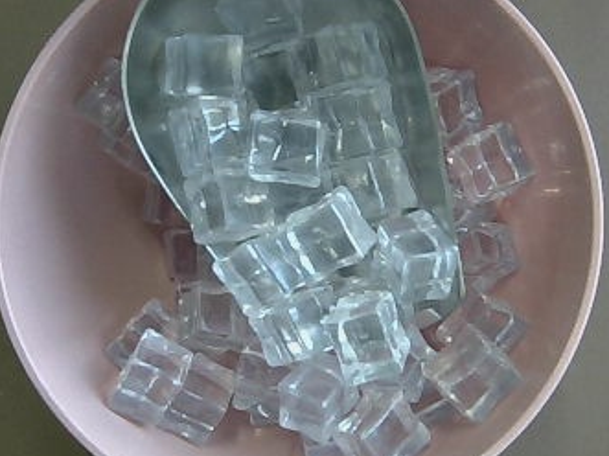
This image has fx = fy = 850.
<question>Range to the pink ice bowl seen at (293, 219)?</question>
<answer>0.282 m, roughly.</answer>
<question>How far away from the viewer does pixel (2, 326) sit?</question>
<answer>Looks like 0.374 m.</answer>
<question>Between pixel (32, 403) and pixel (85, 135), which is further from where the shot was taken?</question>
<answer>Pixel (32, 403), I'd say.</answer>
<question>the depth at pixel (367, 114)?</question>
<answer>Around 0.285 m.</answer>
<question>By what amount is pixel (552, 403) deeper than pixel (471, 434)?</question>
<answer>0.076 m, approximately.</answer>
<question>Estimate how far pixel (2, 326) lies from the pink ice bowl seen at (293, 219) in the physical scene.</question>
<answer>Straight line: 0.165 m.</answer>
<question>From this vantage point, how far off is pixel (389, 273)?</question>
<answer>Looks like 0.280 m.</answer>
